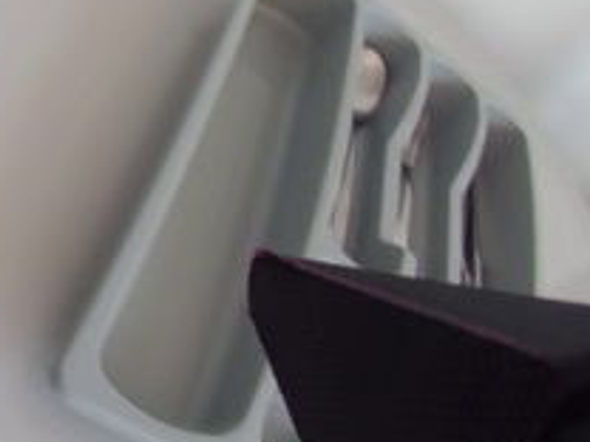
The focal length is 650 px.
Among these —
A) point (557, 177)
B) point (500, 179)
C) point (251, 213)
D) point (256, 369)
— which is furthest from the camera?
point (557, 177)

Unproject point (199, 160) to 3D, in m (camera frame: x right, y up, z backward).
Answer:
(-0.055, 0.035, -0.367)

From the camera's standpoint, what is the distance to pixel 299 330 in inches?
3.71

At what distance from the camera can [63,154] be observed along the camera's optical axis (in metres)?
0.313

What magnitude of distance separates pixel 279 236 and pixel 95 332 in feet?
0.431

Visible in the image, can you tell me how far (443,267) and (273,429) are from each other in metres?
0.174

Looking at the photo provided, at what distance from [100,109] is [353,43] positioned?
0.179 meters

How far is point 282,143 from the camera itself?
41.4 centimetres

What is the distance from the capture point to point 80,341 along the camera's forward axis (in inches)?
9.39

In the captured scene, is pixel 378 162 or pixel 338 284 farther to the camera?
pixel 378 162

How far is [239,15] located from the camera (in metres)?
0.366

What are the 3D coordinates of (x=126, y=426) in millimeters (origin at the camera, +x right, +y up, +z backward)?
(-61, -82, -240)

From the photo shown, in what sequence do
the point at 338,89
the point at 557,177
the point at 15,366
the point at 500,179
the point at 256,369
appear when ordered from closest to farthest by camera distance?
the point at 15,366
the point at 256,369
the point at 338,89
the point at 500,179
the point at 557,177

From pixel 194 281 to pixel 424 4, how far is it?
496mm

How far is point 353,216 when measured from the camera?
1.383 feet

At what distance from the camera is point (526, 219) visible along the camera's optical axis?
1.585ft

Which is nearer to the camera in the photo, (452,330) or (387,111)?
(452,330)

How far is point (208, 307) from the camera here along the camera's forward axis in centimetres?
32.3

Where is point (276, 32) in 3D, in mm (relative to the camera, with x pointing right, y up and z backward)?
(-11, 140, -474)

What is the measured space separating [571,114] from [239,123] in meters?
0.617

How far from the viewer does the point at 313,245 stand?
1.065 feet

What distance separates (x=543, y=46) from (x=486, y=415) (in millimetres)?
807

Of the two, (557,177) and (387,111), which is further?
(557,177)
